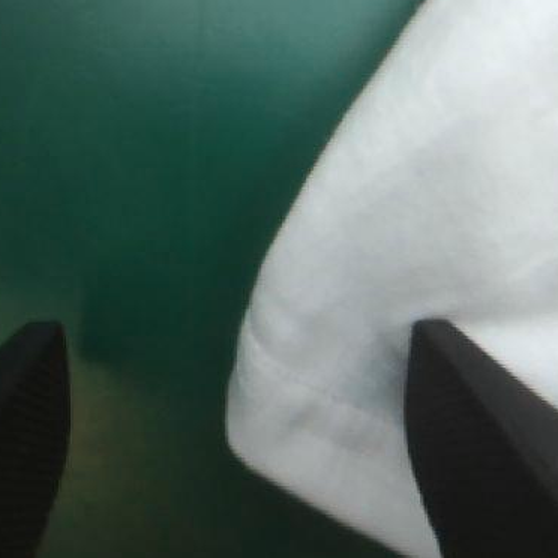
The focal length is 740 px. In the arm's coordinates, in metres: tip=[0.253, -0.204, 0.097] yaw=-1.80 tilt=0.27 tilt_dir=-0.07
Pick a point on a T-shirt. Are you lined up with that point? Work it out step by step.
T-shirt: pixel (512, 188)
Where the gripper would land: (246, 359)
Error right in the image ≈ 0.042 m
Error up in the image ≈ 0.030 m
Image right, in the arm's axes = (cos(yaw), sin(yaw)) = (cos(-1.80), sin(-1.80)) = (-0.227, -0.974)
Image up, in the arm's axes = (-sin(yaw), cos(yaw)) = (0.974, -0.227)
Move = error right × image right + error up × image up = 0.042 × (-0.227, -0.974) + 0.030 × (0.974, -0.227) = (0.020, -0.048) m
New position = tip + move = (0.253, -0.204) + (0.020, -0.048) = (0.273, -0.252) m
Length of the move = √(0.020² + (-0.048)²) = 0.052 m
Lined up (within 0.02 m)? 0.052 ≥ 0.02, so no
